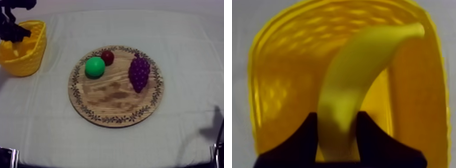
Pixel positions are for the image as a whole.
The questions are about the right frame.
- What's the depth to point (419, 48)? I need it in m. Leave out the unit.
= 0.172
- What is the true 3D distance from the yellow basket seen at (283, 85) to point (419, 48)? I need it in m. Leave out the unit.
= 0.179
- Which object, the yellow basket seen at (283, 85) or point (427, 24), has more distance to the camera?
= yellow basket seen at (283, 85)
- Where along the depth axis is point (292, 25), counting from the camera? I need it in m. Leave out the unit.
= 0.182
